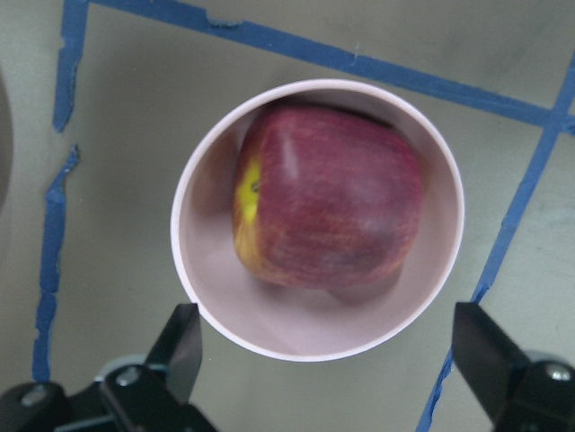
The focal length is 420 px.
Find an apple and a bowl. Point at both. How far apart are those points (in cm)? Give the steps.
Apple: at (328, 189), depth: about 14.9 cm
Bowl: at (296, 324), depth: about 20.6 cm
Gap across the image: about 6.4 cm
Depth gap = 20.6 - 14.9 = 5.7 cm
Total distance = sqrt(gap across the image^2 + depth gap^2) = sqrt(6.4^2 + 5.7^2) = 8.6 cm
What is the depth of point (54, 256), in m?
0.213
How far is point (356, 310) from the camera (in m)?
0.207
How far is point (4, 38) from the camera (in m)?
0.180
